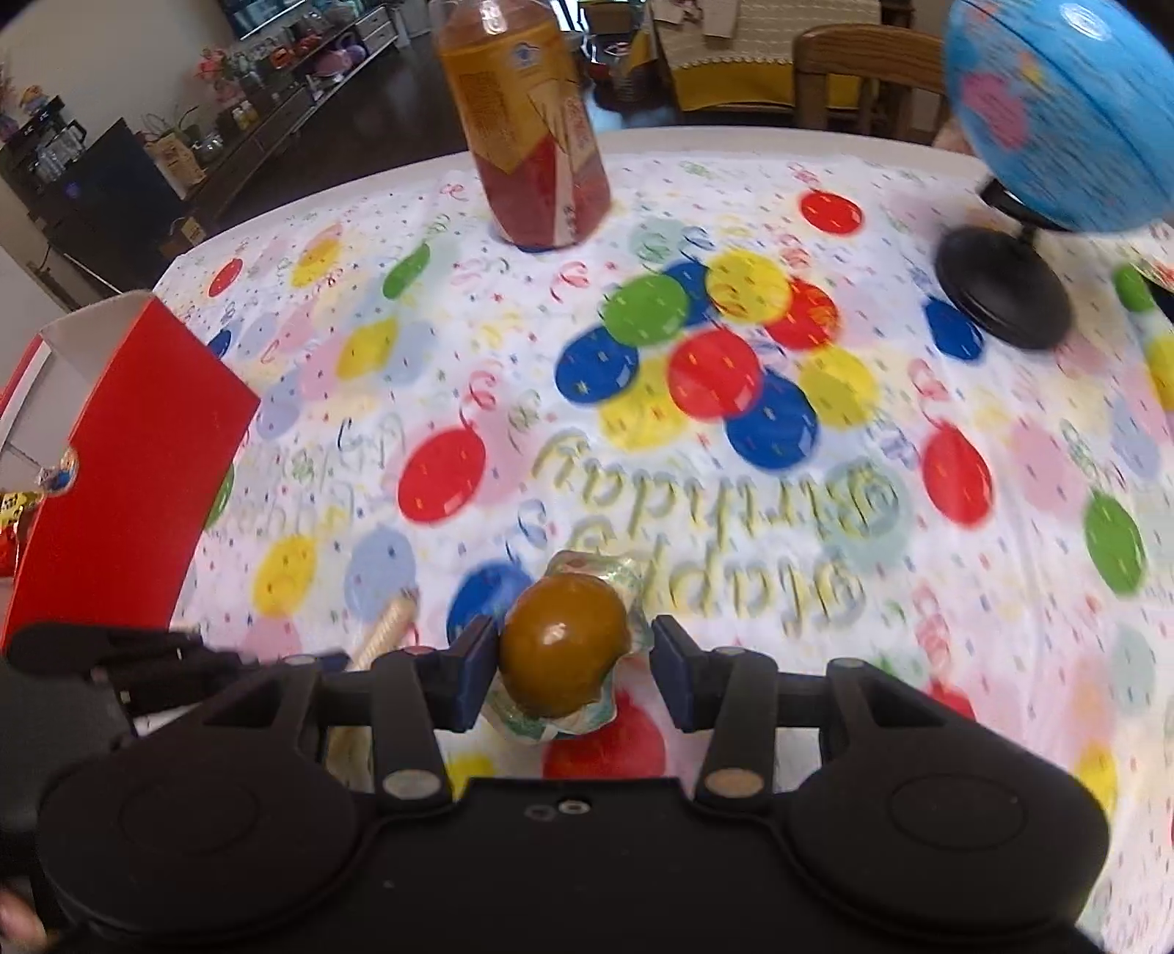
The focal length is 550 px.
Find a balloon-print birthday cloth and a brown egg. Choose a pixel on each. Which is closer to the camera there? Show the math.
Balloon-print birthday cloth: pixel (743, 389), depth ≈ 23.8 cm
Brown egg: pixel (564, 634), depth ≈ 13.5 cm
Depths: 13.5 < 23.8
Answer: brown egg
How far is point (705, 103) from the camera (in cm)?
140.4
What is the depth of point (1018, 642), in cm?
16.2
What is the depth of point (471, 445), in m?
0.255
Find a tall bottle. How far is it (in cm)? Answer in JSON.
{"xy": [503, 51], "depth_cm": 19.1}
